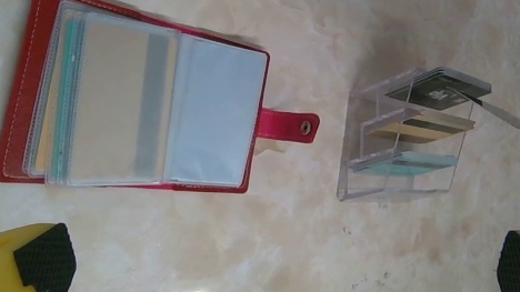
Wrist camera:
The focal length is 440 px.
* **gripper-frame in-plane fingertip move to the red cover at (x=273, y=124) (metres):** left: 0.009, down: 0.094
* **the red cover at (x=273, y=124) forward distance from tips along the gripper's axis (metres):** 0.211
